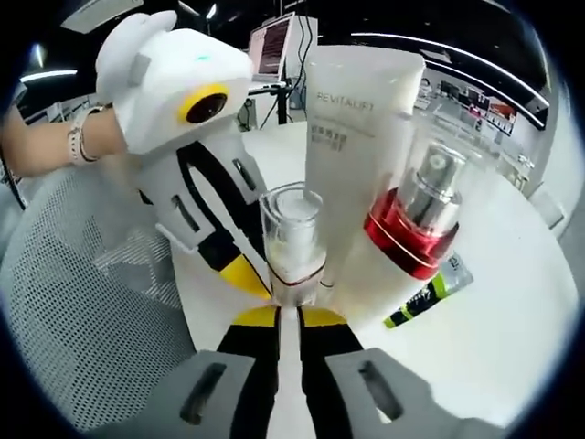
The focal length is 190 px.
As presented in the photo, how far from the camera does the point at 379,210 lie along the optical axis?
2.67 inches

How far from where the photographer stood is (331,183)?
0.092 metres

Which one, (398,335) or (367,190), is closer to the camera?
(367,190)

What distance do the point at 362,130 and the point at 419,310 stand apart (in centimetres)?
18.1

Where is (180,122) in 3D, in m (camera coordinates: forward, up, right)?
(0.071, 0.045, -0.052)

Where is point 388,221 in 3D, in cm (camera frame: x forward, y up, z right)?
(6.4, -0.1, 3.5)

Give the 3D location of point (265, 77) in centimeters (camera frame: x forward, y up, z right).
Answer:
(48.6, 44.8, -8.1)

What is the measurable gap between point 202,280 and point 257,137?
15.34 inches

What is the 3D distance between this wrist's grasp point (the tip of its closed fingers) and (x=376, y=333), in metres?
0.081

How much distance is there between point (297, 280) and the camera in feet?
0.318

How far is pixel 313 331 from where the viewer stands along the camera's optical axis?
7.6cm

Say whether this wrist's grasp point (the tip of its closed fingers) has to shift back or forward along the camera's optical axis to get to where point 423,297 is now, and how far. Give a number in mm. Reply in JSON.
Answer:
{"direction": "forward", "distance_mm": 28}

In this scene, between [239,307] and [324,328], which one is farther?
[239,307]

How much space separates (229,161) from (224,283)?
11.9 centimetres

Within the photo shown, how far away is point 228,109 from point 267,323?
0.374ft

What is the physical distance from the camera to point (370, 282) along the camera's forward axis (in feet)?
0.256

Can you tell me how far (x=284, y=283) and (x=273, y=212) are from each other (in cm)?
4.6

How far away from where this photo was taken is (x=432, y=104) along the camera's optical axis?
4.369 feet

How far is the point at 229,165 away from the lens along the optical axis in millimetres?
126

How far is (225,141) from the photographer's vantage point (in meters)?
0.122

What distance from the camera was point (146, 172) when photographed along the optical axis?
0.295 ft

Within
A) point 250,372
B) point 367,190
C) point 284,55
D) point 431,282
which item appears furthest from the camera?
point 284,55

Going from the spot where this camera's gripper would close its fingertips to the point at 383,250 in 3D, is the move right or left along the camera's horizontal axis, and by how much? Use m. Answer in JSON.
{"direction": "right", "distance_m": 0.023}

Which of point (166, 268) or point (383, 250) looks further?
point (166, 268)

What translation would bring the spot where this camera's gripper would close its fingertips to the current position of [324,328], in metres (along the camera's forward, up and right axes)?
(-0.050, 0.005, 0.004)

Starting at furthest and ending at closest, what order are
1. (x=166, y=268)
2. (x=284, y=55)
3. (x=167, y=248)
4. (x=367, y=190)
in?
(x=284, y=55)
(x=167, y=248)
(x=166, y=268)
(x=367, y=190)

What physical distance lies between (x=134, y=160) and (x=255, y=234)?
101 mm
